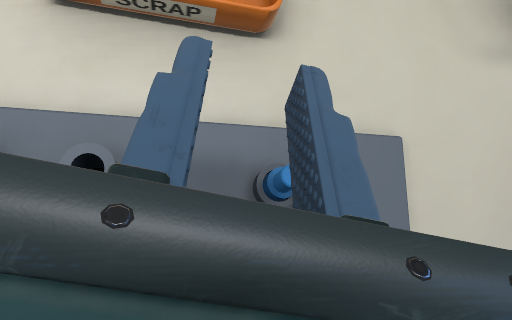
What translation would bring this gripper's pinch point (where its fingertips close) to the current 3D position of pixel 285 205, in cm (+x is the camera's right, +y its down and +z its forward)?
(1.9, 5.8, 7.6)

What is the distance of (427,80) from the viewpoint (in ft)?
0.954

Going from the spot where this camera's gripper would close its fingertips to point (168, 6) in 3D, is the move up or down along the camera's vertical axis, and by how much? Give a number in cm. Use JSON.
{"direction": "up", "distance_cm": 6.3}

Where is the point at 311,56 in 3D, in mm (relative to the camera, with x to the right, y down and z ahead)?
(39, -72, 276)

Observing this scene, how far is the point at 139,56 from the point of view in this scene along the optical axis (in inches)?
9.87

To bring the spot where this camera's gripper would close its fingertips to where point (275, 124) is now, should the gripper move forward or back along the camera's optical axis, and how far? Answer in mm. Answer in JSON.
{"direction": "forward", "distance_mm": 109}

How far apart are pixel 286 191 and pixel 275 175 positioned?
1.0cm

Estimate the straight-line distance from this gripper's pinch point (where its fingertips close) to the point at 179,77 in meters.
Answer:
0.041

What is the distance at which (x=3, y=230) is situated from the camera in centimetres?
5.3

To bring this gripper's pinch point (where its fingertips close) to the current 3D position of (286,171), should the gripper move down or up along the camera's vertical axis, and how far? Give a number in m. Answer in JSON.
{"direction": "down", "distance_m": 0.038}

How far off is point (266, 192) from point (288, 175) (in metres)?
0.028

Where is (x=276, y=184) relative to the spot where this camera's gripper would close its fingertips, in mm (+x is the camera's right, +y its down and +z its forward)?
(13, 45, 62)

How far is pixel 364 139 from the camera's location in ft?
0.852

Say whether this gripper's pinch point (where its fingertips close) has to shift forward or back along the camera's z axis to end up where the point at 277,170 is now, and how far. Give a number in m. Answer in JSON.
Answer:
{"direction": "forward", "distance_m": 0.071}

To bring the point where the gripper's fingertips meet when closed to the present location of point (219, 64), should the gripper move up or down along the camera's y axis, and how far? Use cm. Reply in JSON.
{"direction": "up", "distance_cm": 3.1}

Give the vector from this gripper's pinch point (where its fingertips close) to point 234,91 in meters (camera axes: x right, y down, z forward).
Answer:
(-0.012, -0.013, 0.109)

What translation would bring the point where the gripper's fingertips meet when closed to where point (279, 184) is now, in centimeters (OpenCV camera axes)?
(1.4, 4.5, 5.7)

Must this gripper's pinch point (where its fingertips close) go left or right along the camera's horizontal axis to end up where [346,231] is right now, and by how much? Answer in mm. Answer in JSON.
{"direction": "right", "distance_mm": 18}

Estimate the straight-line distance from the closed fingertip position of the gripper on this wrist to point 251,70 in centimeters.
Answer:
11.8
